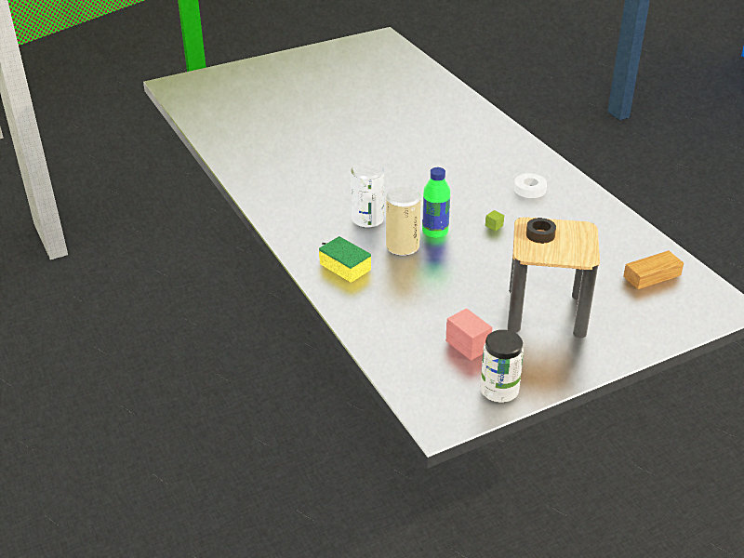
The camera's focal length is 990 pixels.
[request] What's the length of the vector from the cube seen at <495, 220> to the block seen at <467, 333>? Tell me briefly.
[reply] Somewhere around 0.39 meters.
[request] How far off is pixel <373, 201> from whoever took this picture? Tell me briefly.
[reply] It's roughly 1.97 meters from the lens.
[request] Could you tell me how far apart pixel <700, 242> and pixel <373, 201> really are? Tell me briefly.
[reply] 1.78 meters or so.
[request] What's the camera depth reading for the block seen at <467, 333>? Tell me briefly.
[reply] About 1.68 meters.
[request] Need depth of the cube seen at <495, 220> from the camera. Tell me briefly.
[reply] Approximately 1.99 meters.
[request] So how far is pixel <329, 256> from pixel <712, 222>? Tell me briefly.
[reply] Around 2.02 meters.
